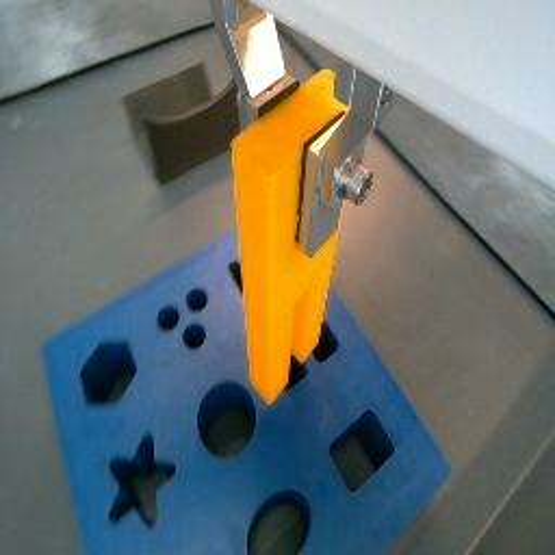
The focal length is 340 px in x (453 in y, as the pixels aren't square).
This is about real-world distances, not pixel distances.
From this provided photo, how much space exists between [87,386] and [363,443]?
0.230 metres

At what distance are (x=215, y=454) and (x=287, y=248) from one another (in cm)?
19.4

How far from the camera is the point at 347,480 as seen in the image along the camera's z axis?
27.8cm

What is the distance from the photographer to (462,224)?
40.6 cm

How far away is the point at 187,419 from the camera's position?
24.7 centimetres

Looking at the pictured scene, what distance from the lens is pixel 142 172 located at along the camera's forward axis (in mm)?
427

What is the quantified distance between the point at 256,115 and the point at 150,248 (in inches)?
11.24

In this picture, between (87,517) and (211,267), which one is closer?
(87,517)

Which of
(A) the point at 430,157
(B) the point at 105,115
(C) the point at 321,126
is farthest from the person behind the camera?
(B) the point at 105,115

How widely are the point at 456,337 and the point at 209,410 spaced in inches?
9.75

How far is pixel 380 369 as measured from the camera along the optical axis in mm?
268

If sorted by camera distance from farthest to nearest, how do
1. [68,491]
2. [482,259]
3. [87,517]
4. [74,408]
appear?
1. [482,259]
2. [68,491]
3. [74,408]
4. [87,517]

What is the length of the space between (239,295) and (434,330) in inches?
7.89

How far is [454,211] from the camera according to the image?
413 millimetres

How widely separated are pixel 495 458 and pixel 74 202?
479mm

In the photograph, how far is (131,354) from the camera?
28.3 centimetres

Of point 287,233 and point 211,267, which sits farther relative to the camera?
point 211,267

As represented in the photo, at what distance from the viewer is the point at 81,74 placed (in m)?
0.515

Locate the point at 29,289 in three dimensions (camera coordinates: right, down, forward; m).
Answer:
(-0.250, 0.007, 0.348)

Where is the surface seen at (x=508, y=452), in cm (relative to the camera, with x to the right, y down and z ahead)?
(20.6, 11.2, 29.2)

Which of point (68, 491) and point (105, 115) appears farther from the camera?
point (105, 115)

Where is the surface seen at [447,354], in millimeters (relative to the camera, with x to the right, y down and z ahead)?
(173, 55, 330)

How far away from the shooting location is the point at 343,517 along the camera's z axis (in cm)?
22.2
